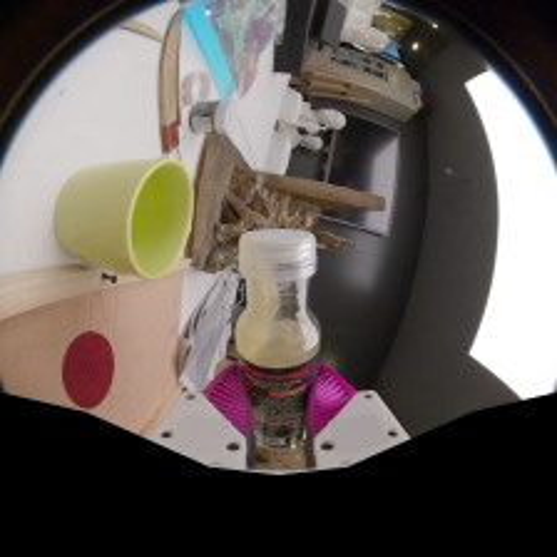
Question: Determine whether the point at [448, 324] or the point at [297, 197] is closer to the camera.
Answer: point at [297, 197]

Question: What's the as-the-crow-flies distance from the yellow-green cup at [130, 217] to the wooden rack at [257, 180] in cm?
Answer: 39.3

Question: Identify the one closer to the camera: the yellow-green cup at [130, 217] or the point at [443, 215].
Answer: yellow-green cup at [130, 217]

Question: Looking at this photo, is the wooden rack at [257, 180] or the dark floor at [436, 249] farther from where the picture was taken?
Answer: dark floor

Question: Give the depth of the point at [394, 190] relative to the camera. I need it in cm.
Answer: 220.5

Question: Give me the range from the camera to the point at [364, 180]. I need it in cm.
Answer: 218.4

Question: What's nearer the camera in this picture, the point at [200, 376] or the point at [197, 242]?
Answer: point at [197, 242]

